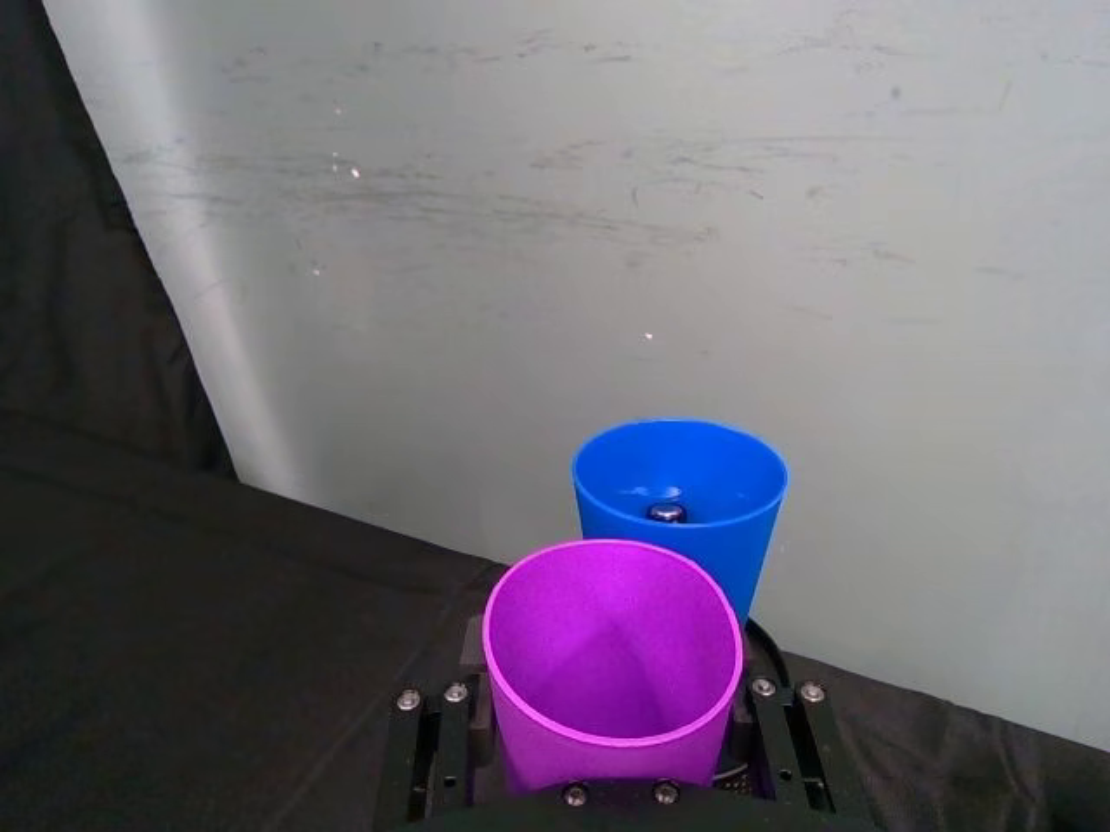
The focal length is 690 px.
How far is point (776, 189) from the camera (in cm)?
54.0
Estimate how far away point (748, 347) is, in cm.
61.0
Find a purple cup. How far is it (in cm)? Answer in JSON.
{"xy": [611, 640], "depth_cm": 15.4}
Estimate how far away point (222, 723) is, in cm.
34.0
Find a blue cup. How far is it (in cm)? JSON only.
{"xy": [706, 472], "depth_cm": 22.8}
